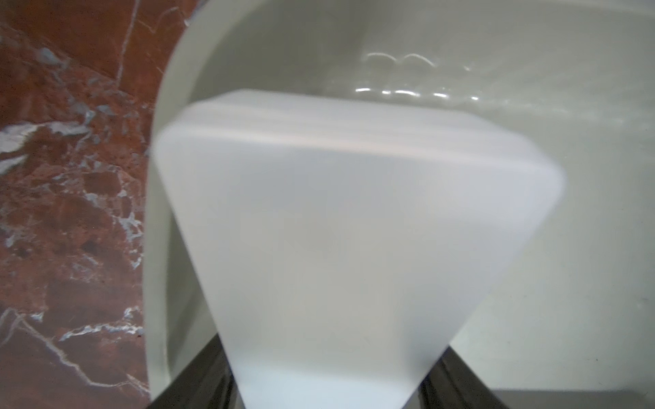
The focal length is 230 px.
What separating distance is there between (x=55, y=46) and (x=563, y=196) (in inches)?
11.51

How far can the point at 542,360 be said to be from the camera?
0.553 ft

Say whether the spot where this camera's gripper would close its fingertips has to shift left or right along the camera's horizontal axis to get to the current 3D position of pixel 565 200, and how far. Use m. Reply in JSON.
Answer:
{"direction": "right", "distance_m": 0.147}

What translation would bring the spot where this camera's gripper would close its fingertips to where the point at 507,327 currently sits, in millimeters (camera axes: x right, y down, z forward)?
(127, 31, 65)

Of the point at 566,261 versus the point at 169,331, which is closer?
the point at 169,331

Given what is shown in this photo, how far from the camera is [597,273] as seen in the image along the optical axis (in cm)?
15.4

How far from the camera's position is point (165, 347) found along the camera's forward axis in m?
0.09

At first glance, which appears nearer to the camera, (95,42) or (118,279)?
(95,42)

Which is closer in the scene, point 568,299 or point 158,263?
point 158,263

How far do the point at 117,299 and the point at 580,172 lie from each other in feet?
0.97

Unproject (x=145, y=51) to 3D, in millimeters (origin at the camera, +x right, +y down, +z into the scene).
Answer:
(-93, -74, 118)

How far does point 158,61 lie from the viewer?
120 mm

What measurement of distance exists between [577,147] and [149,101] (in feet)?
0.79

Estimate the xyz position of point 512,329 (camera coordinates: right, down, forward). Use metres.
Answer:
(0.131, 0.083, 0.161)

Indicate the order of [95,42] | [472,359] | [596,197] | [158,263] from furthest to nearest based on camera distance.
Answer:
[472,359]
[596,197]
[95,42]
[158,263]

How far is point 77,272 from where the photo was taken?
14.3cm

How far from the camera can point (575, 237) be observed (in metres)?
0.15

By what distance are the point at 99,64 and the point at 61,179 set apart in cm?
6.6

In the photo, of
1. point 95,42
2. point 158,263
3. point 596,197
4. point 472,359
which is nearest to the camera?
point 158,263

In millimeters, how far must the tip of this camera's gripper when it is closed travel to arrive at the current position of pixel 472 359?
139

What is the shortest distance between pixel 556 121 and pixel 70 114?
265 millimetres

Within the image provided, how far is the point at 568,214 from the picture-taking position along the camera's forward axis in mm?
143

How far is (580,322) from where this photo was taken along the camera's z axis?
0.16 metres

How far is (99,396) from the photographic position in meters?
0.16

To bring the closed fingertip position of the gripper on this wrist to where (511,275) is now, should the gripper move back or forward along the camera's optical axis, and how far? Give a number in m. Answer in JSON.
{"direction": "forward", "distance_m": 0.056}

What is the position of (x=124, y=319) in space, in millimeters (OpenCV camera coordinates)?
(-133, 72, 151)

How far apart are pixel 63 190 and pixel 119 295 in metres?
0.07
